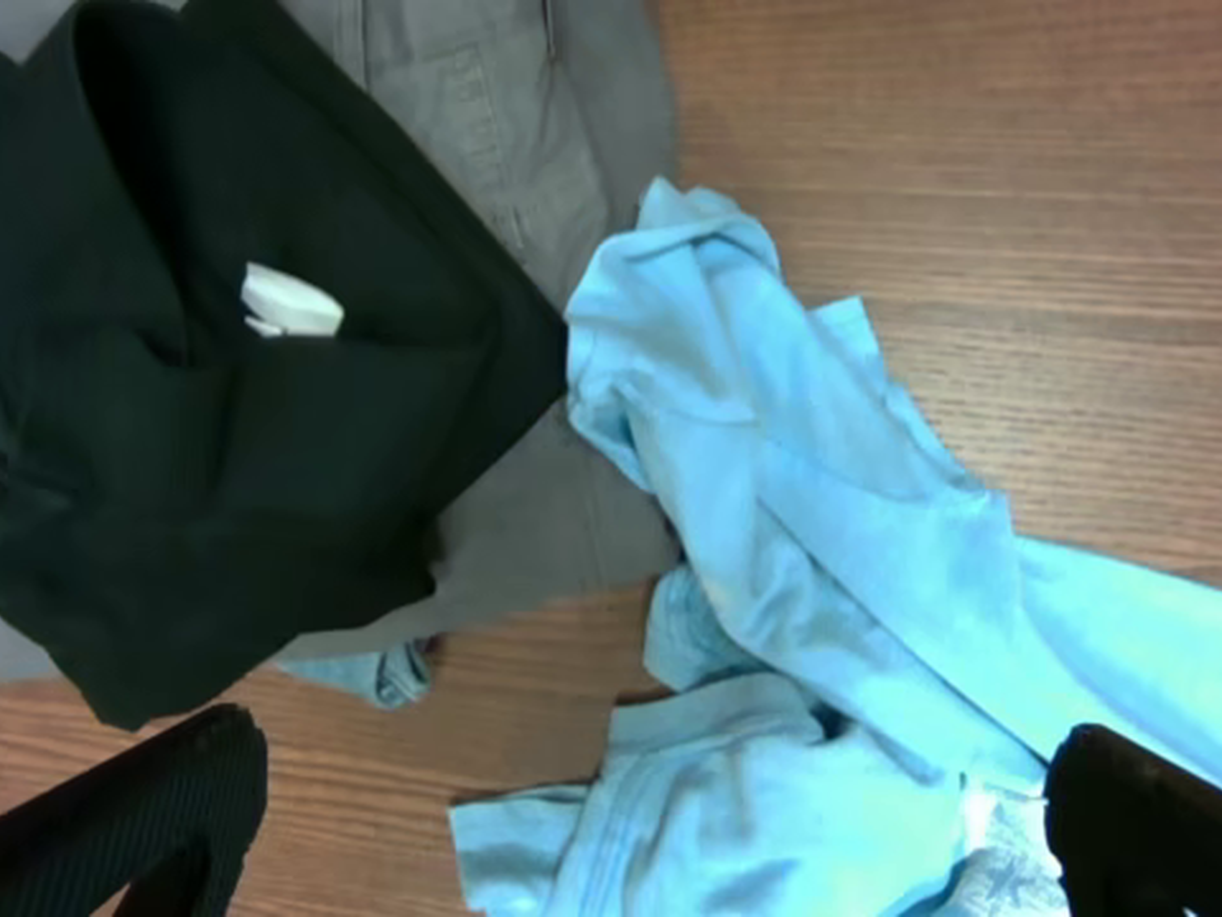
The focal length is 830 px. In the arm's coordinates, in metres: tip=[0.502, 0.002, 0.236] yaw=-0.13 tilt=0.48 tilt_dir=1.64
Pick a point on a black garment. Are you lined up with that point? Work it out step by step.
Black garment: at (176, 480)
Spot straight below the gripper: (717, 567)
Gap right in the image ≈ -0.163 m
Gap up in the image ≈ 0.029 m
Image right, in the arm's axes = (cos(yaw), sin(yaw)) = (cos(-0.13), sin(-0.13)) = (0.992, -0.130)
Image up, in the arm's axes = (-sin(yaw), cos(yaw)) = (0.130, 0.992)
Move = gap right * image right + gap up * image up = -0.163 * (0.992, -0.130) + 0.029 * (0.130, 0.992) = (-0.158, 0.050) m
Goal = tip + move = (0.502, 0.002) + (-0.158, 0.050) = (0.344, 0.052) m
Distance to move = sqrt((-0.158)^2 + 0.050^2) = 0.166 m
Lined up (within 0.02 m)? 0.166 >= 0.02, so no
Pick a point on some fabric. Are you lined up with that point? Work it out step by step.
Fabric: at (543, 131)
Spot straight below the gripper: (717, 567)
Gap right in the image ≈ -0.057 m
Gap up in the image ≈ 0.146 m
Image right, in the arm's axes = (cos(yaw), sin(yaw)) = (cos(-0.13), sin(-0.13)) = (0.992, -0.130)
Image up, in the arm's axes = (-sin(yaw), cos(yaw)) = (0.130, 0.992)
Move = gap right * image right + gap up * image up = -0.057 * (0.992, -0.130) + 0.146 * (0.130, 0.992) = (-0.038, 0.152) m
Goal = tip + move = (0.502, 0.002) + (-0.038, 0.152) = (0.464, 0.154) m
Distance to move = sqrt((-0.038)^2 + 0.152^2) = 0.157 m
Lined up (within 0.02 m)? 0.157 >= 0.02, so no
